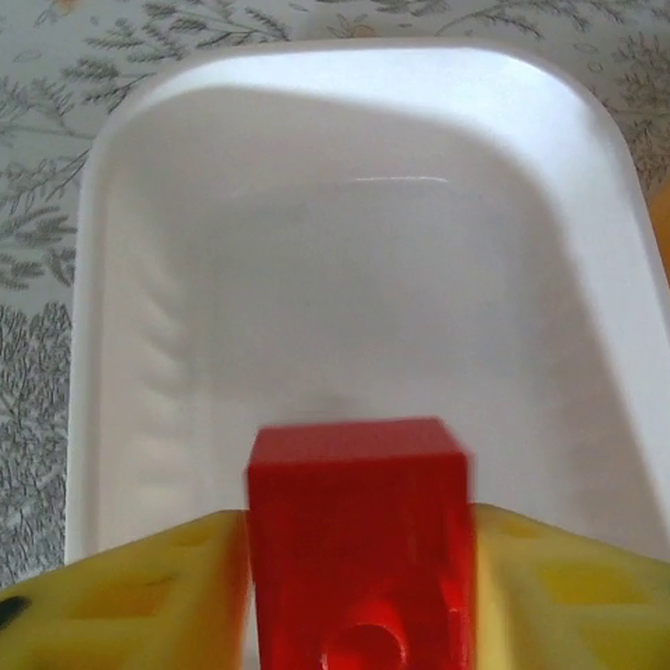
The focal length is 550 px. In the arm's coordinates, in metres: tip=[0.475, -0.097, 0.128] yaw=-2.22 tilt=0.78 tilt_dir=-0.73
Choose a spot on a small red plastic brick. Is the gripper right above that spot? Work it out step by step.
Small red plastic brick: at (362, 524)
Spot straight below the gripper: (354, 534)
Gap right in the picture ≈ 0.000 m
Gap up in the picture ≈ 0.002 m
Picture right, in the arm's axes = (cos(yaw), sin(yaw)) = (cos(-2.22), sin(-2.22)) = (-0.605, -0.797)
Picture up, in the arm's axes = (-sin(yaw), cos(yaw)) = (0.797, -0.605)
Move = gap right × picture right + gap up × picture up = 0.000 × (-0.605, -0.797) + 0.002 × (0.797, -0.605) = (0.002, -0.001) m
Target = tip + move = (0.475, -0.097) + (0.002, -0.001) = (0.477, -0.098) m
Length of the move = √(0.002² + (-0.001)²) = 0.002 m
Lined up (within 0.02 m)? 0.002 < 0.02, so yes
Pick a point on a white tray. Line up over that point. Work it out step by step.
White tray: at (349, 229)
Spot straight below the gripper: (354, 534)
Gap right in the picture ≈ 0.007 m
Gap up in the picture ≈ 0.113 m
Picture right, in the arm's axes = (cos(yaw), sin(yaw)) = (cos(-2.22), sin(-2.22)) = (-0.605, -0.797)
Picture up, in the arm's axes = (-sin(yaw), cos(yaw)) = (0.797, -0.605)
Move = gap right × picture right + gap up × picture up = 0.007 × (-0.605, -0.797) + 0.113 × (0.797, -0.605) = (0.086, -0.074) m
Target = tip + move = (0.475, -0.097) + (0.086, -0.074) = (0.561, -0.171) m
Length of the move = √(0.086² + (-0.074)²) = 0.113 m
Already lined up (within 0.02 m)? 0.113 ≥ 0.02, so no
